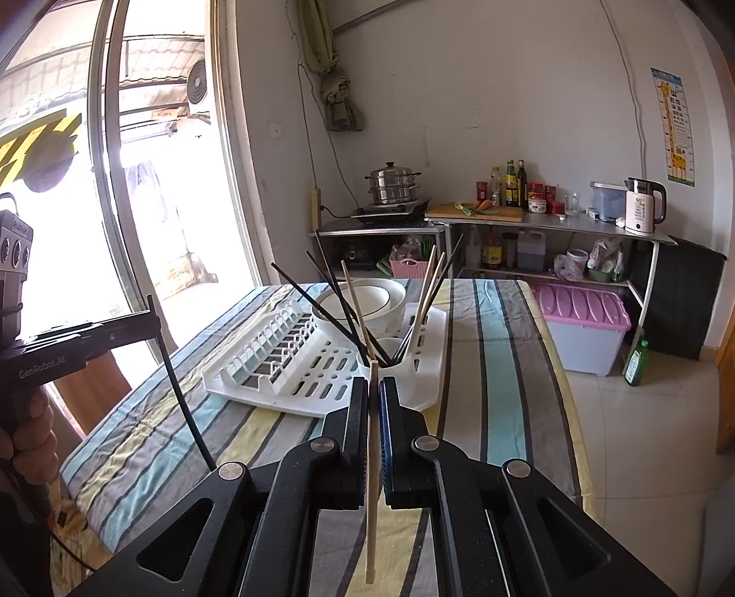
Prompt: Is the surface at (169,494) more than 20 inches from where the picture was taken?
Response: no

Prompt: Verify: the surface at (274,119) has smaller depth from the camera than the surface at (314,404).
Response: no

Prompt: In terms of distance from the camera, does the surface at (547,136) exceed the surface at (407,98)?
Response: no

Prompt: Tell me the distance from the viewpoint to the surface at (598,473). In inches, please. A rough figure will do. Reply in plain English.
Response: The estimated depth of the surface at (598,473) from the camera is 26 inches.

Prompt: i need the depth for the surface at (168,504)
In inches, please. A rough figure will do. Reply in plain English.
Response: The surface at (168,504) has a depth from the camera of 9 inches.

